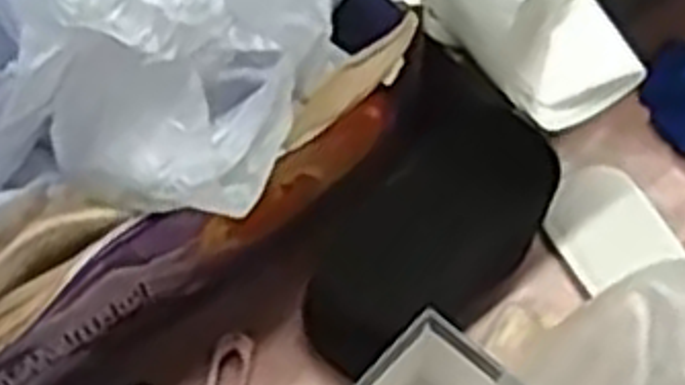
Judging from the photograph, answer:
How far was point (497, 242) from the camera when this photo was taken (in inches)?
24.78

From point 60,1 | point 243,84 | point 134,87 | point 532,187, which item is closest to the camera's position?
point 60,1

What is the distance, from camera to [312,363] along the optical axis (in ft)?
2.075

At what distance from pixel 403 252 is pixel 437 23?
0.117 metres

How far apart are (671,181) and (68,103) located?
332 millimetres

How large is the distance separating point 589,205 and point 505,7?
6.77 inches

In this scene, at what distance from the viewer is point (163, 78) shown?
0.478 m

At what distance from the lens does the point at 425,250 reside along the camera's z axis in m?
0.633

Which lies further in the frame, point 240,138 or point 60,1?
point 240,138

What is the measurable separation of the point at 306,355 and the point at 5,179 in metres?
0.192

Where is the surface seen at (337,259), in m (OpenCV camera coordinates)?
(-0.002, 0.032, 0.634)

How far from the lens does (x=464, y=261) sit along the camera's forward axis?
63.3cm

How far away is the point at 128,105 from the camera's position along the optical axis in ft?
1.577

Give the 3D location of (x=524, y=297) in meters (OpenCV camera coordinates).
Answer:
(0.090, 0.052, 0.647)

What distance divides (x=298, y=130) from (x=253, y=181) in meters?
0.037

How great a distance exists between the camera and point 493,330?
2.021ft

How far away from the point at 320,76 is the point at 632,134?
21.6cm

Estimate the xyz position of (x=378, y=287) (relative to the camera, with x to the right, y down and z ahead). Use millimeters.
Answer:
(17, 46, 635)

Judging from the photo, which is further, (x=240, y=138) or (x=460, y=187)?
(x=460, y=187)

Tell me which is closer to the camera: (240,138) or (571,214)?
(240,138)

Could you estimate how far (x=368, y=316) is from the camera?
2.079 feet

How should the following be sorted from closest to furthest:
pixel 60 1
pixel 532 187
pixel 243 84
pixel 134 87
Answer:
pixel 60 1 < pixel 134 87 < pixel 243 84 < pixel 532 187

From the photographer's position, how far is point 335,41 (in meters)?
0.552
